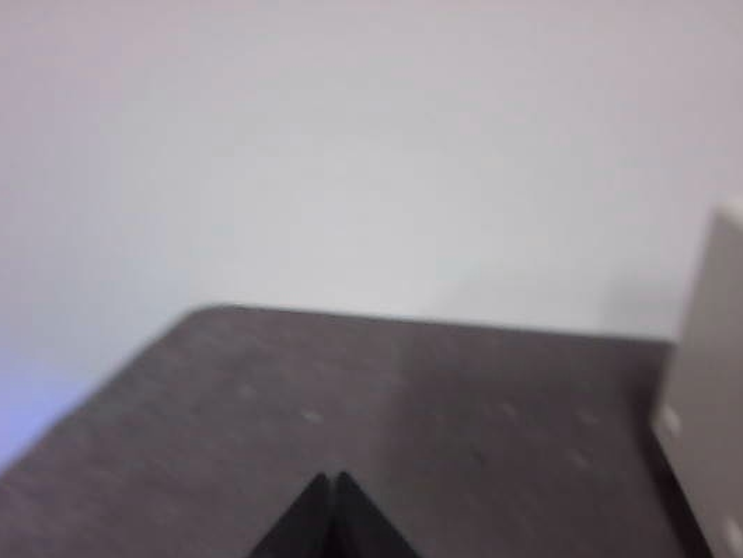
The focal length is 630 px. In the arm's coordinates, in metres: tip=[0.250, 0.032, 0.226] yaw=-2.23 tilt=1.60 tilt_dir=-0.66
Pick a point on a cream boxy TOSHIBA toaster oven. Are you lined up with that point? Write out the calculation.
Cream boxy TOSHIBA toaster oven: pixel (724, 421)
Spot straight below the gripper: below the picture
Offset right in the picture ≈ 0.222 m
Offset up in the picture ≈ 0.223 m
Picture right, in the arm's axes = (cos(yaw), sin(yaw)) = (cos(-2.23), sin(-2.23)) = (-0.612, -0.790)
Picture up, in the arm's axes = (-sin(yaw), cos(yaw)) = (0.790, -0.612)
Move = offset right · picture right + offset up · picture up = 0.222 · (-0.612, -0.790) + 0.223 · (0.790, -0.612) = (0.040, -0.312) m
Goal = tip + move = (0.250, 0.032) + (0.040, -0.312) = (0.290, -0.280) m
Distance to move = √(0.040² + (-0.312)²) = 0.315 m
Lined up (within 0.02 m)? 0.315 ≥ 0.02, so no
